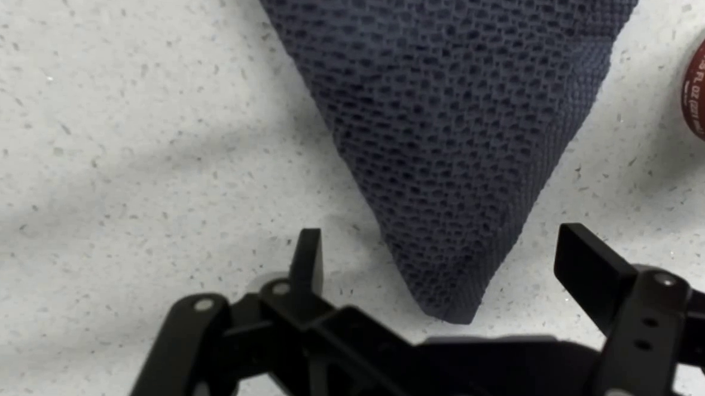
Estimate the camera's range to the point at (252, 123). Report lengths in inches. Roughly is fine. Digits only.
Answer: 7
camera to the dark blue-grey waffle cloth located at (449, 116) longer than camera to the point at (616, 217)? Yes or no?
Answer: no
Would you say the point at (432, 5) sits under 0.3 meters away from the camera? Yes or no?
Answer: yes
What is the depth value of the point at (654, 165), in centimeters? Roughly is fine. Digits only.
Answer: 18
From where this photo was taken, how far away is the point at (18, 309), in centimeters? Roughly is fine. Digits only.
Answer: 20
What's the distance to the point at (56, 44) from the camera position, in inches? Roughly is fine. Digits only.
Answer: 6
